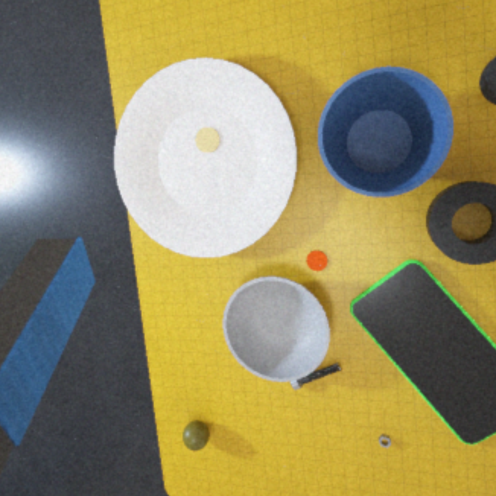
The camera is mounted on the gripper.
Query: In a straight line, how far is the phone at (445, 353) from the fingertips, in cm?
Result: approximately 30.1cm
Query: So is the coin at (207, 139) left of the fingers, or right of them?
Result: left
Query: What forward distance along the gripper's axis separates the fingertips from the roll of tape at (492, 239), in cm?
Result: approximately 17.1cm
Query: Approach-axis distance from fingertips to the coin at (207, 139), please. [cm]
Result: approximately 27.7cm
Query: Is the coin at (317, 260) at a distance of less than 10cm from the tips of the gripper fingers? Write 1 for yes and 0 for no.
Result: 0
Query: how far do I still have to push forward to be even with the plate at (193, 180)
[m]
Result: approximately 0.265m
